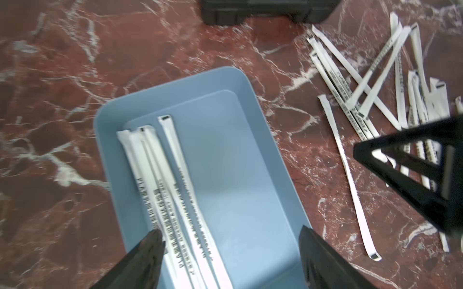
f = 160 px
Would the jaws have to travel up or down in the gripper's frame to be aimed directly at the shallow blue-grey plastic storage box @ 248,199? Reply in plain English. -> You'd move down.
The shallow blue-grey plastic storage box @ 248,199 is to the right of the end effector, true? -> Yes.
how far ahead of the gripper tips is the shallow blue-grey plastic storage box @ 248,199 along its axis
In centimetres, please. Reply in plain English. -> 9.9 cm from the fingertips.
